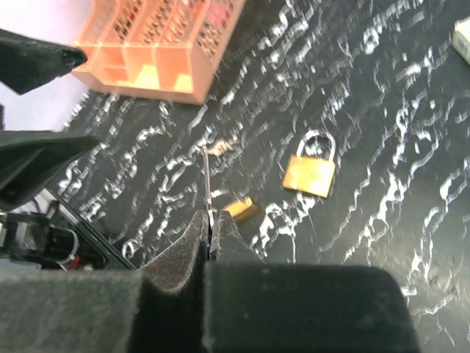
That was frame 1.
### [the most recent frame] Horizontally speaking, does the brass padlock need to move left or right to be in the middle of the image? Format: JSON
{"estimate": "left"}

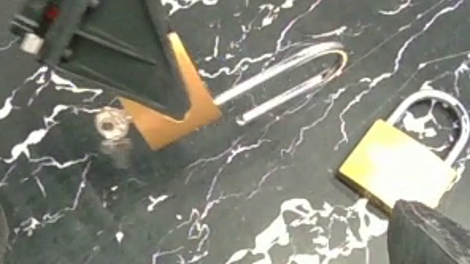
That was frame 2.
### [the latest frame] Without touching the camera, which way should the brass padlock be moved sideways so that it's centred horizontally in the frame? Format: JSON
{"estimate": "left"}

